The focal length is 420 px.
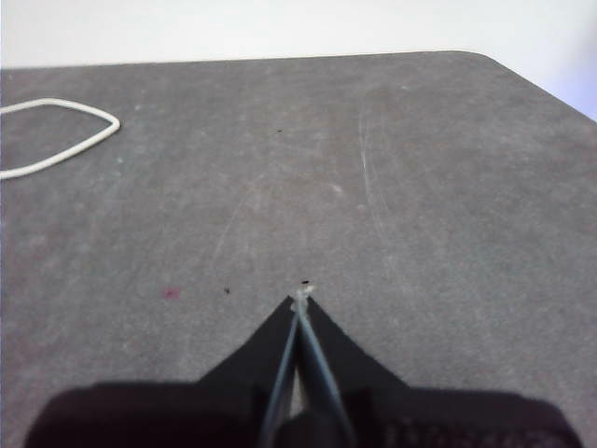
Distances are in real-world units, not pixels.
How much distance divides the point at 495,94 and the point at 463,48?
20.2cm

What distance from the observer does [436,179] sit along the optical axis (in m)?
0.395

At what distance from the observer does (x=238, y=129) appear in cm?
48.0

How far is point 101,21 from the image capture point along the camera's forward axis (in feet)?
2.115

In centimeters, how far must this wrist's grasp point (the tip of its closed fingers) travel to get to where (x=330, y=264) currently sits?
16.8

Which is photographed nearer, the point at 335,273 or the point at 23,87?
the point at 335,273

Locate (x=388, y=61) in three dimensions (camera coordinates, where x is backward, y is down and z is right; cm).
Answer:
(-70.4, -27.0, 13.7)

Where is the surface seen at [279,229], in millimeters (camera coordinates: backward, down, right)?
(-333, 5, -21)

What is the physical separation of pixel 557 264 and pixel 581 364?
0.283ft

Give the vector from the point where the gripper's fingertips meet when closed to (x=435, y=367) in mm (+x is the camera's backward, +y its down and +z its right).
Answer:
(-101, 55, 72)

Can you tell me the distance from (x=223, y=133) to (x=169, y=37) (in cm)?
30.3

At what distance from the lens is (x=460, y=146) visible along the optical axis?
1.483ft

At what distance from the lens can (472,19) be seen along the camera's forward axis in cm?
70.8

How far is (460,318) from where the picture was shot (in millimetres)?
262

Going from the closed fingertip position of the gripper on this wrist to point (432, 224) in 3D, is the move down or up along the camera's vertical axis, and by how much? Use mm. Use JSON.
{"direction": "up", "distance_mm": 24}

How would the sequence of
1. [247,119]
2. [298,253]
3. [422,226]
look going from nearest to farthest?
1. [298,253]
2. [422,226]
3. [247,119]

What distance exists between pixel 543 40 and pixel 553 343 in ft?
2.150

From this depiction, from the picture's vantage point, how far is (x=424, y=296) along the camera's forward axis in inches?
10.91

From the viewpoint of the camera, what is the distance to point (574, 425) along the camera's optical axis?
209mm

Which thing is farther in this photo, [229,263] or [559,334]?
[229,263]

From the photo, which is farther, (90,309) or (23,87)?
(23,87)

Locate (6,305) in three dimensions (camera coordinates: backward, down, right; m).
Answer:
(-0.266, 0.052, -0.189)

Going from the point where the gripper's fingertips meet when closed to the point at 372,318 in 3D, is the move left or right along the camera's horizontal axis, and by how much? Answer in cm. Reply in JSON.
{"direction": "right", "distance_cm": 4.1}

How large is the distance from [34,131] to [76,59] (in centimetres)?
26.1

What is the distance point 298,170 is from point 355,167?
0.184 ft

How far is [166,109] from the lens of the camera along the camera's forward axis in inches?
20.64

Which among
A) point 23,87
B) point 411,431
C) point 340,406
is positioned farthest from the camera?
point 23,87
